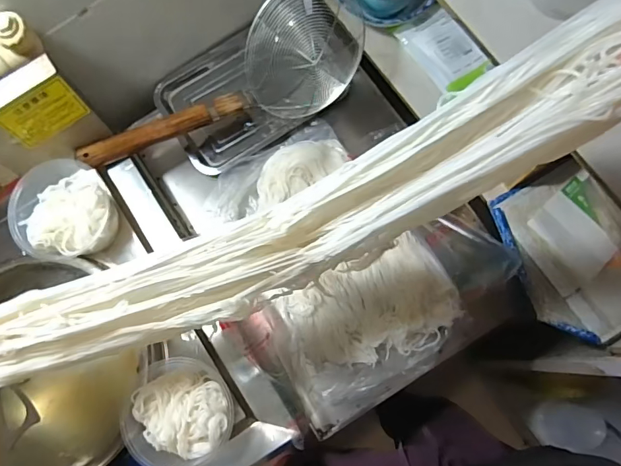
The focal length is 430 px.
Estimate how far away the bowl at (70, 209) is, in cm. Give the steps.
Edges: (7, 214), (119, 214)
Actual size ≈ 16.2 cm
Size in the image = 119 - 7 = 112 px
Depth = focal length × actual size / size in the image = 430 × 16.2 / 112 = 62.2 cm
